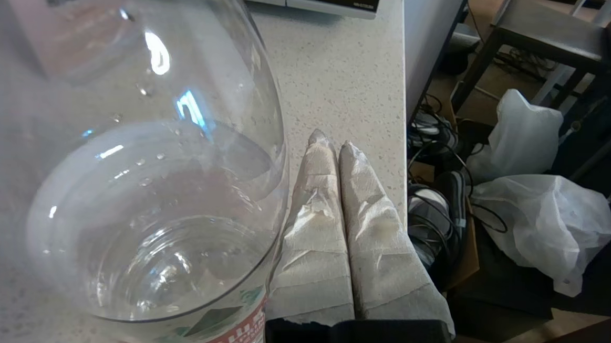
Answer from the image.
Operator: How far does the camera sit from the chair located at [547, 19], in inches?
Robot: About 46.1 in from the camera.
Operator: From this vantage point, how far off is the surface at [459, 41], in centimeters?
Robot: Looks like 157.2 cm.
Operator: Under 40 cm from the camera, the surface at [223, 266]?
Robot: yep
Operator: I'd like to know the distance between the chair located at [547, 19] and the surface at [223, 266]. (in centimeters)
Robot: It's about 144.6 cm.
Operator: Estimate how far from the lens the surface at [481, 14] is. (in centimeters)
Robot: The camera is 193.0 cm from the surface at [481, 14].
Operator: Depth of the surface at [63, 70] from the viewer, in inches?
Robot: About 10.1 in.
